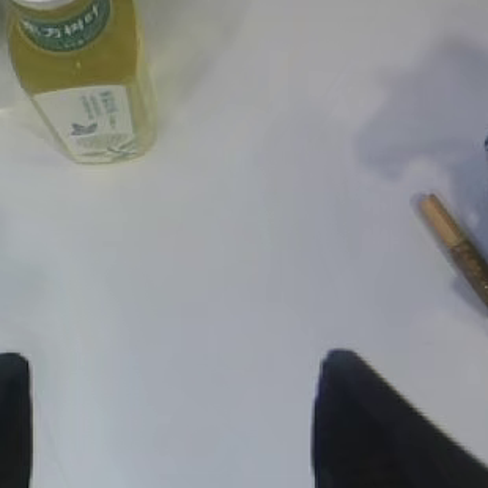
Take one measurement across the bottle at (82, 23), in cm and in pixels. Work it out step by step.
Physical size ≈ 5.8 cm
Opposite edges: (8, 41), (134, 11)
Size in pixels = sqrt((134 - 8)^2 + (41 - 11)^2) = 130 px
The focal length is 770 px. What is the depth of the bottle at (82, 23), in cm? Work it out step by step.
Distance = focal length * physical size / size in pixels = 770 * 5.8 / 130 = 34.4 cm
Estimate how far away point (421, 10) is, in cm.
48.6
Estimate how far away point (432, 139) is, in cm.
46.6
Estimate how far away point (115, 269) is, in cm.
46.1
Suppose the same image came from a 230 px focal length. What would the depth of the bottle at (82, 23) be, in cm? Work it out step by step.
Distance = focal length * physical size / size in pixels = 230 * 5.8 / 130 = 10.3 cm
